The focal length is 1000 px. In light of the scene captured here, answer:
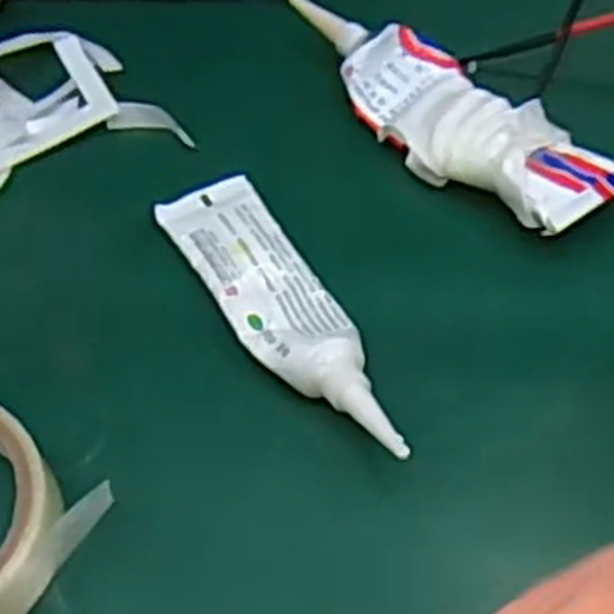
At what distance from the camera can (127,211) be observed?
418 millimetres

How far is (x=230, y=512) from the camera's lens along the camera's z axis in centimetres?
32.8

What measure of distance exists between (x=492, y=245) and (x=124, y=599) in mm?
193

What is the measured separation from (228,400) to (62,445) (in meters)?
0.06

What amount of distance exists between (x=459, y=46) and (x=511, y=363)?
0.17 meters

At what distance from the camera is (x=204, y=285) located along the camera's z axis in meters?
0.39

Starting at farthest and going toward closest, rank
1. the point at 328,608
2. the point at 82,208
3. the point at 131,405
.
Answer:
1. the point at 82,208
2. the point at 131,405
3. the point at 328,608

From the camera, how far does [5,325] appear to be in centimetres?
39.2

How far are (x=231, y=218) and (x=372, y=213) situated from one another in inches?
2.18

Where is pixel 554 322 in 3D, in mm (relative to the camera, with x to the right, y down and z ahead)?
(92, 5, 367)

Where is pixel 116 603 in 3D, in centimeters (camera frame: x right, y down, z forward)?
(-5.9, 9.2, 31.3)

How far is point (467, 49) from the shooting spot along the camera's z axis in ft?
1.53

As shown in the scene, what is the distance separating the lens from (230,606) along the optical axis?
30.6 centimetres

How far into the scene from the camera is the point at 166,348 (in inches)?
14.70

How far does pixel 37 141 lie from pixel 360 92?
136 millimetres

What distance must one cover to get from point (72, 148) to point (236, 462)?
0.578 ft

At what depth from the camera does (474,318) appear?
375 mm

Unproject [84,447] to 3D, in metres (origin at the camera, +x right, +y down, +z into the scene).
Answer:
(-0.075, 0.049, 0.353)

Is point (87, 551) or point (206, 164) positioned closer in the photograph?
point (87, 551)

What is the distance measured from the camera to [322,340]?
1.155 ft

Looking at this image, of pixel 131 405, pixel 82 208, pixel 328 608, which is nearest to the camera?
pixel 328 608

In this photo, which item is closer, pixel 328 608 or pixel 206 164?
pixel 328 608

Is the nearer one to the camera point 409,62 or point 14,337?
point 14,337
